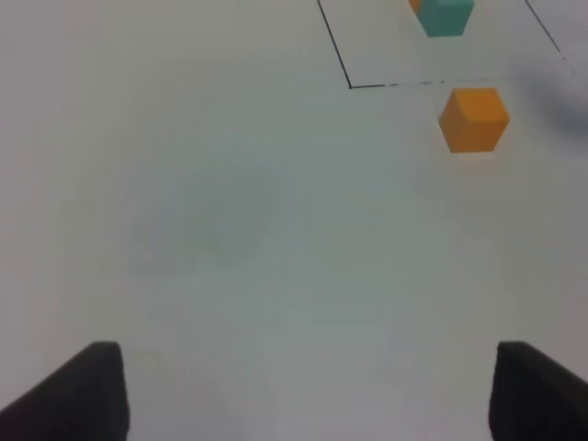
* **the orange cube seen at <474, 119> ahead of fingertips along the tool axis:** 35.9cm.
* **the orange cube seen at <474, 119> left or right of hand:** Right.
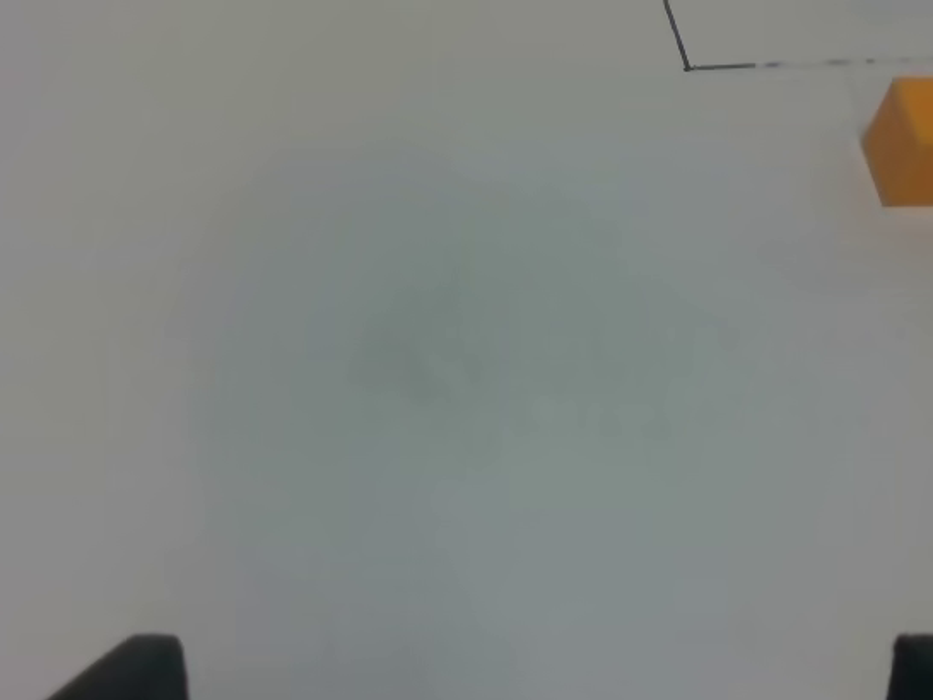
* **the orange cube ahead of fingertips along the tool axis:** 34.3cm.
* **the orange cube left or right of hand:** Right.
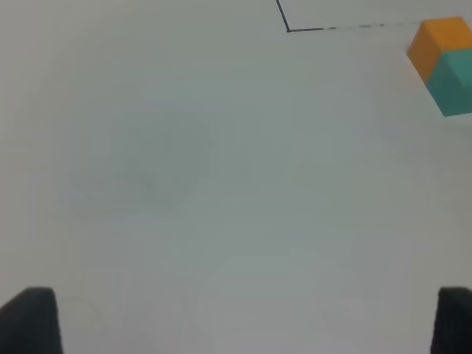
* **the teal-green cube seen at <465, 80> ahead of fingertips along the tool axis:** 34.8cm.
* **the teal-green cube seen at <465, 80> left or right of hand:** Right.
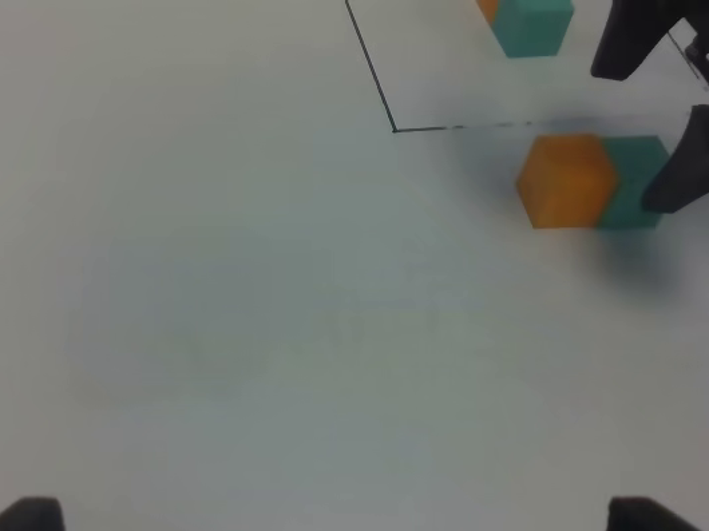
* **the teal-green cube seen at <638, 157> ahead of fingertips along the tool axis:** 37.6cm.
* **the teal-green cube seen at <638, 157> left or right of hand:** Right.
